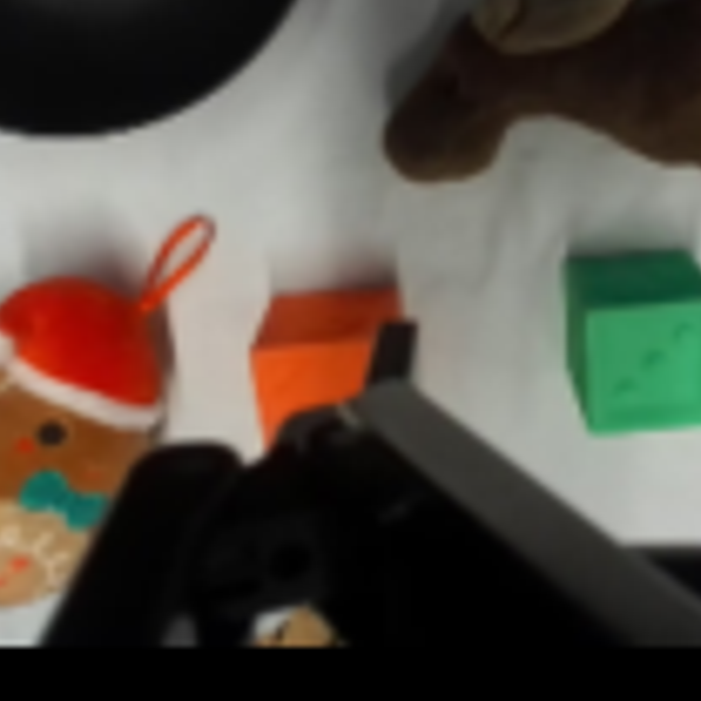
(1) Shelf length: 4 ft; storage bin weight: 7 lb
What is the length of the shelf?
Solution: The shelf is 4 ft long.
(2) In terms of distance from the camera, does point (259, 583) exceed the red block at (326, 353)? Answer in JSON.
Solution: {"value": false}
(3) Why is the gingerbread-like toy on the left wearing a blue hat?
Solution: Its hat isn't blue; it's red with a white trim.
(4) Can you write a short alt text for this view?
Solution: A black robot gripper hovers over a pale surface scattered with plush toys and colorful blocks.
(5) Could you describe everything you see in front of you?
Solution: My dark gripper reaches in from the bottom over a whitish surface, with an orange block just beyond it and a green block to the right. On the left is a gingerbread-like plush with a hat and a bow tie, and a dark brown plush lies at the top right. A round black object is partly visible in the top left corner.
